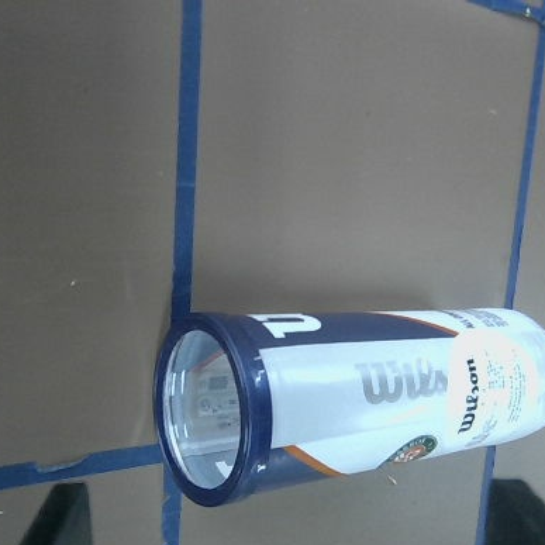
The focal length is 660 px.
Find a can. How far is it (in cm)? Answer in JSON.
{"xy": [289, 397], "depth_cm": 24.4}
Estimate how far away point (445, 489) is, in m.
0.424
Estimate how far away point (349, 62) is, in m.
0.326
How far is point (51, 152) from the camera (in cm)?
25.5
